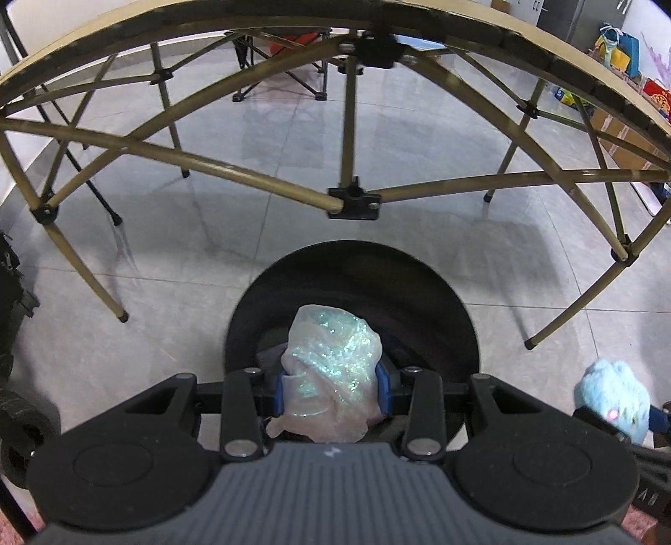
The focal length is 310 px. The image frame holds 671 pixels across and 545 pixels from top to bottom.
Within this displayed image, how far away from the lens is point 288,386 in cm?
11.2

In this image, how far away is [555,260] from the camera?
0.69m

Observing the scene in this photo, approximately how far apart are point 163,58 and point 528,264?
2.18 m

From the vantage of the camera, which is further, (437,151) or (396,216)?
(437,151)

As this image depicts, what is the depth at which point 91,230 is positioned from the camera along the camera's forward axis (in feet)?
2.07

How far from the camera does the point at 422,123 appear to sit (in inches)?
38.23

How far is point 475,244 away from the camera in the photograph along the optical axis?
68.5cm

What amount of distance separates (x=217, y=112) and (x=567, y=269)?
1.22 metres

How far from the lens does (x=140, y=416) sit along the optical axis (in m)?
0.06

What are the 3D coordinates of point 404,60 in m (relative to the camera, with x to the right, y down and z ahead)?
(0.043, -0.137, 0.155)

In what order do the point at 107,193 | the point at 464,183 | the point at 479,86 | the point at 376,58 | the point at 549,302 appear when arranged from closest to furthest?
the point at 376,58 < the point at 464,183 < the point at 549,302 < the point at 107,193 < the point at 479,86

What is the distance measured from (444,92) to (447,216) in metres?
0.87

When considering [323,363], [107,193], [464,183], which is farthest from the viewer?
[107,193]

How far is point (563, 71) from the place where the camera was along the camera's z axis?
9.9 cm

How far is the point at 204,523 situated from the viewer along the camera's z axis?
36 mm

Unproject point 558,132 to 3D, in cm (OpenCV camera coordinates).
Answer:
(116.6, -77.4, 118.2)

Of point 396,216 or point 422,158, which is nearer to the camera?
point 396,216

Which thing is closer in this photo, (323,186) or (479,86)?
(323,186)

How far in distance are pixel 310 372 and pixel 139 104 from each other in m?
1.46

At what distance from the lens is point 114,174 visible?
74.8 centimetres

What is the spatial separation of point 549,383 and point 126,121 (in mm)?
1590

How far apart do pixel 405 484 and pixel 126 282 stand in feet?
2.26

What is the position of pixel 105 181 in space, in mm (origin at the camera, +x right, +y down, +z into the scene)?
(-700, -304, 732)
